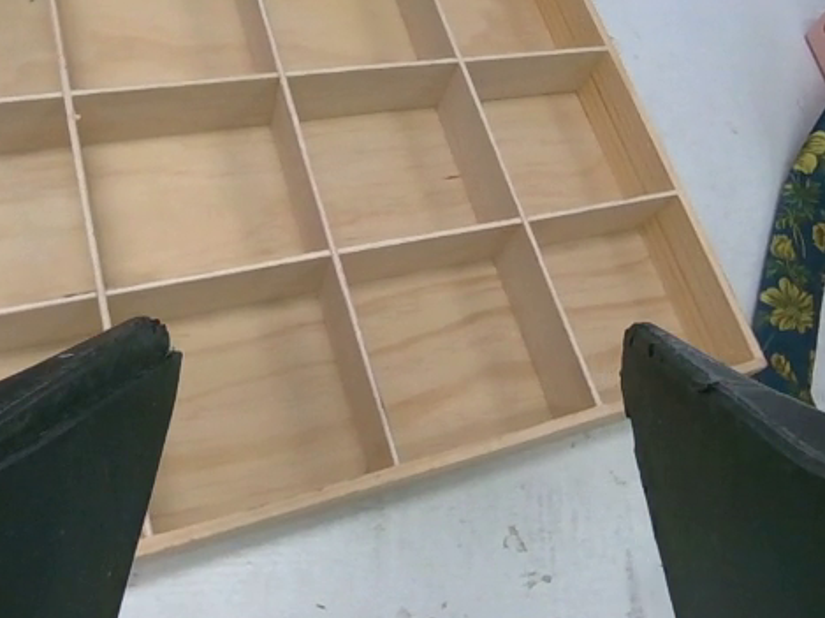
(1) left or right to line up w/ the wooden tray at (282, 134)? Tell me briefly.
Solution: From what I can see, left.
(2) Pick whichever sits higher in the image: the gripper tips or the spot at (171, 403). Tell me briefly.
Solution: In the image, the gripper tips appear higher than the spot at (171, 403).
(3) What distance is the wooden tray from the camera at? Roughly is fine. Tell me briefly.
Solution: 43 cm, roughly.
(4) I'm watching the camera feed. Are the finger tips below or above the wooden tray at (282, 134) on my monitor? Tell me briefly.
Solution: In the picture, the finger tips are below the wooden tray at (282, 134).
